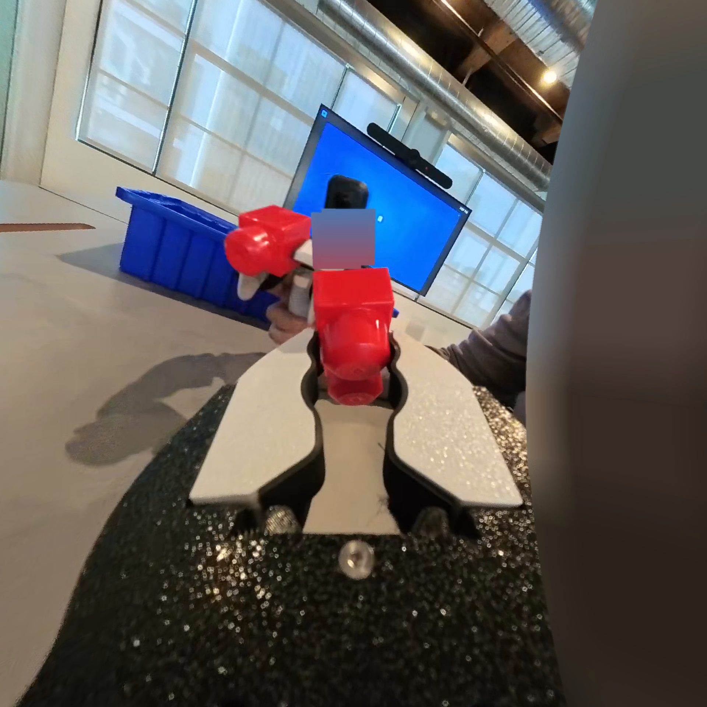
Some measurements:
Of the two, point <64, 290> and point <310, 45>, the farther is point <310, 45>.
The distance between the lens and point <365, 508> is 20.7 cm.
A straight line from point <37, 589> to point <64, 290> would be 28.9 cm long.
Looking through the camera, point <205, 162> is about 345.6 cm away.
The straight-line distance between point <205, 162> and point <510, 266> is 463.2 cm.
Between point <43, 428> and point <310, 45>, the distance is 467.1 cm.
